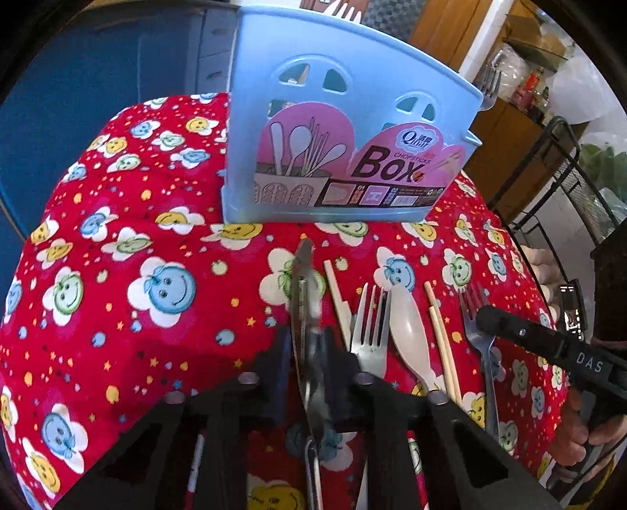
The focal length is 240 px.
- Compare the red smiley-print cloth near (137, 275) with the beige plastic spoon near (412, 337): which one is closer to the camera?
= red smiley-print cloth
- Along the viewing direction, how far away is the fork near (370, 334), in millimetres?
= 128
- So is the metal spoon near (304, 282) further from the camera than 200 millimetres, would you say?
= no
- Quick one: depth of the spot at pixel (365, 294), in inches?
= 5.3
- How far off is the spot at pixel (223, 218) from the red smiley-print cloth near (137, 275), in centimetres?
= 7.6
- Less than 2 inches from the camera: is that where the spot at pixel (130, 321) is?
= no
